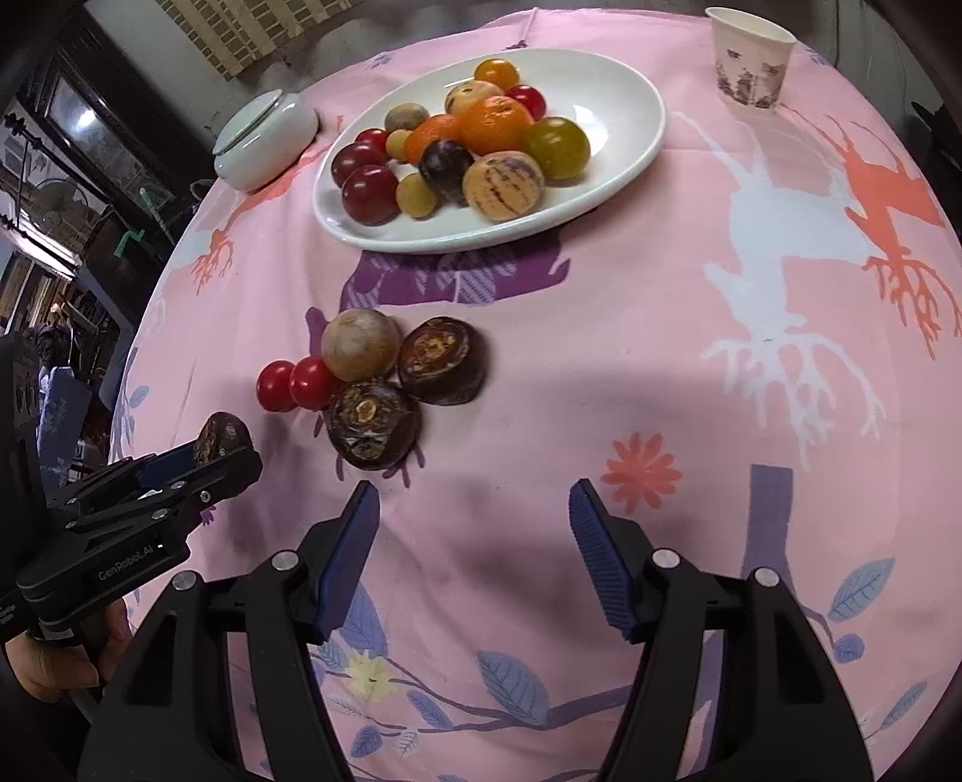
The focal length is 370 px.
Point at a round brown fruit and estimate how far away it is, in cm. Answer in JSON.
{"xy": [372, 419], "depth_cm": 16.1}
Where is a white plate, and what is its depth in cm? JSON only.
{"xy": [606, 96], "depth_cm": 19.8}
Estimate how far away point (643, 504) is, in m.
0.136
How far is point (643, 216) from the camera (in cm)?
17.2
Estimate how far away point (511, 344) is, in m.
0.176
